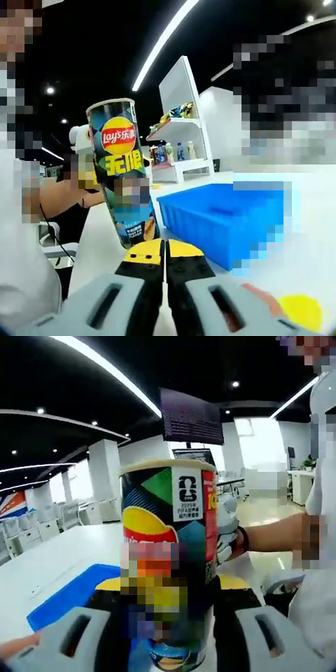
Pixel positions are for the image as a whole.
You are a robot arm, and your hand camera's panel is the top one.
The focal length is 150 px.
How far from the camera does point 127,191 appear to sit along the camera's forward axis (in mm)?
174

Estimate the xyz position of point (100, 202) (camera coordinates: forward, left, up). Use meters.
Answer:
(0.775, 0.390, -0.199)

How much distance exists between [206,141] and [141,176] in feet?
3.973

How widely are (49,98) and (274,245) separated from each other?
13.146 feet

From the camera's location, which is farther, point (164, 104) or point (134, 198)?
point (164, 104)

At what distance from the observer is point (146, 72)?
2.183 m

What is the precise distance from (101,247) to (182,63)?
1.740m

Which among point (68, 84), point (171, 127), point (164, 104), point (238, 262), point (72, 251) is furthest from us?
point (68, 84)

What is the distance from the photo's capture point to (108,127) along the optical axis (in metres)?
0.155

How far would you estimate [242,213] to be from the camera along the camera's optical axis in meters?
0.290

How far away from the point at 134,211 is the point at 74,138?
0.208 metres

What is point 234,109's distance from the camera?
10.249ft

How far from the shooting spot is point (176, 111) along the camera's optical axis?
129.4 centimetres

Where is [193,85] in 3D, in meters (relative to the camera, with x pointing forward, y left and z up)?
(1.317, -0.251, 0.840)

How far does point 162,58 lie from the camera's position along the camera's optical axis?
90.68 inches

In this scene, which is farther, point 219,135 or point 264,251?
point 219,135

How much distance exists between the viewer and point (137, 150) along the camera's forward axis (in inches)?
6.96
